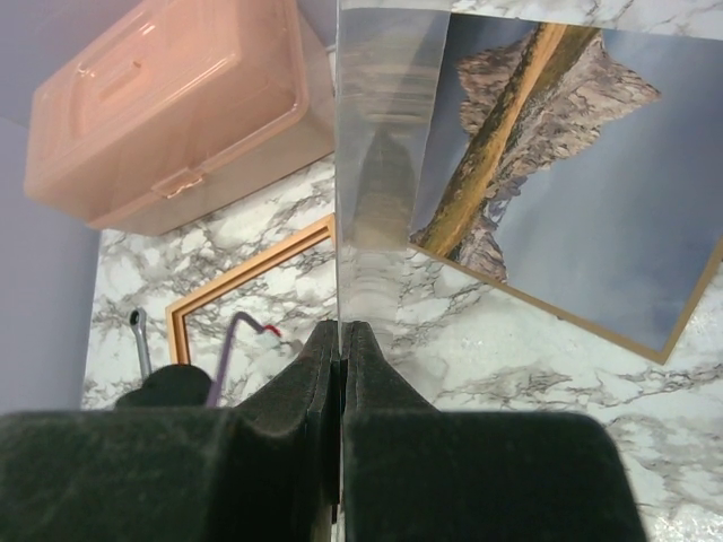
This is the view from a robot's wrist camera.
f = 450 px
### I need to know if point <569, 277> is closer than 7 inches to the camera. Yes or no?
No

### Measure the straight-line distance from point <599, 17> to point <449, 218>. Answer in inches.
10.8 inches

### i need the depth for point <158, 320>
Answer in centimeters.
73.4 centimeters

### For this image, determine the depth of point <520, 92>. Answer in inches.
20.1 inches

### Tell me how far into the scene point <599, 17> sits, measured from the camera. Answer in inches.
19.1 inches

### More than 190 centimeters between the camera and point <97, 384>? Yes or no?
No

